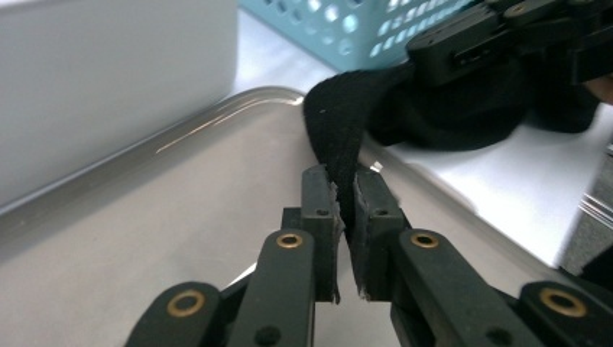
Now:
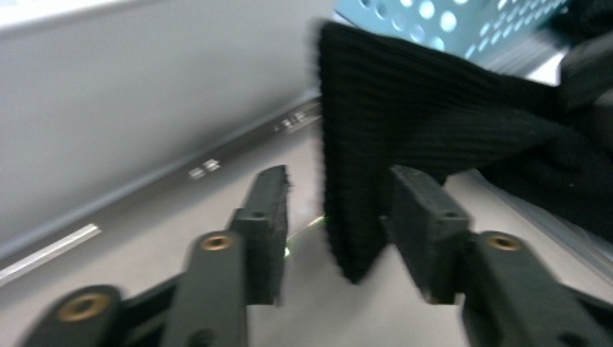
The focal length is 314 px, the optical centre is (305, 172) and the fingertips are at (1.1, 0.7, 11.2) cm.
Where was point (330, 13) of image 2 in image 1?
[238, 12]
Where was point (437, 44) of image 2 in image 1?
[343, 45]
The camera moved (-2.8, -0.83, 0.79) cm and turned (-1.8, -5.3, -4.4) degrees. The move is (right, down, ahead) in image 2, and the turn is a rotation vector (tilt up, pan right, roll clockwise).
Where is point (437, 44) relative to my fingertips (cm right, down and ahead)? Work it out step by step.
Same point in image 1: (343, 45)
Lens distortion: small
Corrected for the turn = (343, 45) rotated by (1.8, 5.3, 4.4) degrees = (384, 36)
Parallax in x = 384 − 437 = -53 px
Pixels from centre = 384 − 305 = 79 px
Depth = (focal length × move right − pixels from centre × move ahead) / parallax = (314 × (-2.8) − 79 × 0.79) / (-53) = (-879.2 − 62.41) / (-53) = -941.61 / (-53) = 17.8 cm
Right of the camera = (x − centre x) × depth / focal length = (437 − 305) × 17.8 / 314 = 7.5 cm
Down from the camera = (y − centre y) × depth / focal length = (44 − 172) × 17.8 / 314 = -7.3 cm
Offset = (right, down, depth) − fingertips = (7.5, -7.3, 17.8) − (1.1, 0.7, 11.2) = (6.4, -8.0, 6.6) cm
Would closing now pinch that exact spot? no
